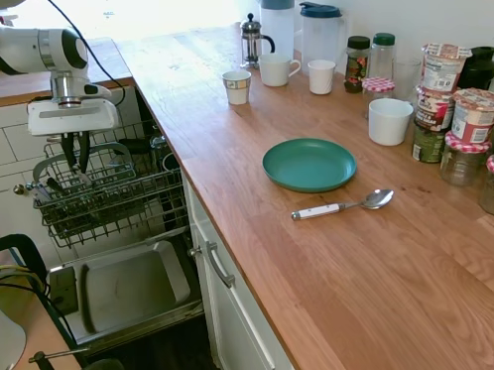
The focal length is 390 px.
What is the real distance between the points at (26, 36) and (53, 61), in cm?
6.7
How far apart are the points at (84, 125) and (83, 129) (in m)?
0.01
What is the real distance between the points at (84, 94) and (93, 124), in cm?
7.2
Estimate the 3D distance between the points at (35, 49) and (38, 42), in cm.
1.6
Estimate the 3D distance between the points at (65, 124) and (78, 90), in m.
0.09
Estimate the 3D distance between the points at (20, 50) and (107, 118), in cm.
21.8
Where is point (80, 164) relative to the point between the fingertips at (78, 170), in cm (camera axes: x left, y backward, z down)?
-1.0, 1.0, -1.4
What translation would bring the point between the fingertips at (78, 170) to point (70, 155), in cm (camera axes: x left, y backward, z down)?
1.3, 1.1, -3.6
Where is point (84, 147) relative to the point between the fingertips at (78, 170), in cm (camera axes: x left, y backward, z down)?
-1.8, 0.6, -5.5
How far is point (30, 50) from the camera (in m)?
0.81
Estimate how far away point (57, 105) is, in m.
0.92
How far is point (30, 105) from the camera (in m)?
0.93
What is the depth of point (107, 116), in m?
0.93
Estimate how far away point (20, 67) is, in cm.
82.8
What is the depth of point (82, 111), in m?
0.93
